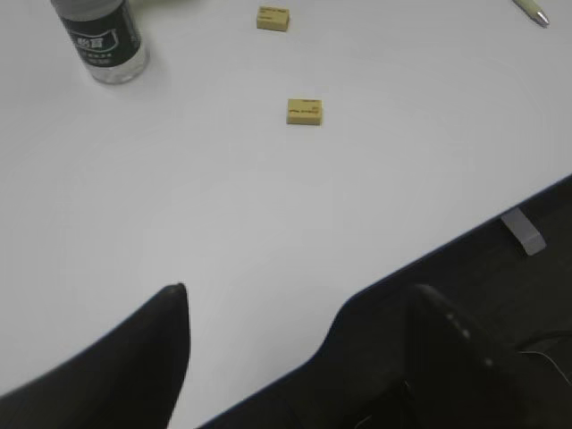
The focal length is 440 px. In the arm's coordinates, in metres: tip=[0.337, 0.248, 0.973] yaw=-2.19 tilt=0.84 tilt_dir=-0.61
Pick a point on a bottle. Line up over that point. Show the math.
Bottle: pixel (100, 26)
Spot straight below the gripper: (287, 412)
Offset right in the image ≈ -0.161 m
Offset up in the image ≈ 0.271 m
Image right, in the arm's axes = (cos(yaw), sin(yaw)) = (cos(-2.19), sin(-2.19)) = (-0.580, -0.814)
Image up, in the arm's axes = (-sin(yaw), cos(yaw)) = (0.814, -0.580)
Move = offset right × image right + offset up × image up = -0.161 × (-0.580, -0.814) + 0.271 × (0.814, -0.580) = (0.314, -0.026) m
Goal = tip + move = (0.337, 0.248) + (0.314, -0.026) = (0.651, 0.222) m
Length of the move = √(0.314² + (-0.026)²) = 0.315 m
Lined up to begin with (within 0.02 m)? 0.315 ≥ 0.02, so no
